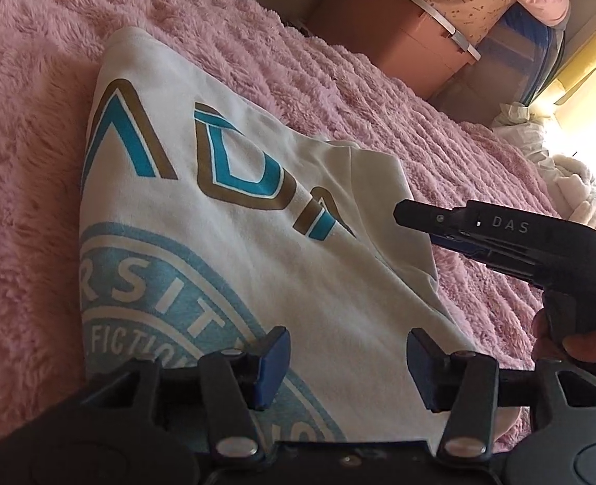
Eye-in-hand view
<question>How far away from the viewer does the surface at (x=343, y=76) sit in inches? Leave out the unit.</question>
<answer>24.7</answer>
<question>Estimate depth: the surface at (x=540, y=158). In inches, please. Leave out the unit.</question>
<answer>44.4</answer>
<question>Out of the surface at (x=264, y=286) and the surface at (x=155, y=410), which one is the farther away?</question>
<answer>surface at (x=264, y=286)</answer>
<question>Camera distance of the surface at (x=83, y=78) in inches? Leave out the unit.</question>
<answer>8.8</answer>
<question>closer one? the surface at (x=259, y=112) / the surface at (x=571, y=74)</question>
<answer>surface at (x=259, y=112)</answer>
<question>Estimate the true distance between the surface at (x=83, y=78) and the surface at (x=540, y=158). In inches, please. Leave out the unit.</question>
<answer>52.9</answer>
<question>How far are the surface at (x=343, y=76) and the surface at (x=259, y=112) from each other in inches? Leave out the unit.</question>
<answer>15.6</answer>
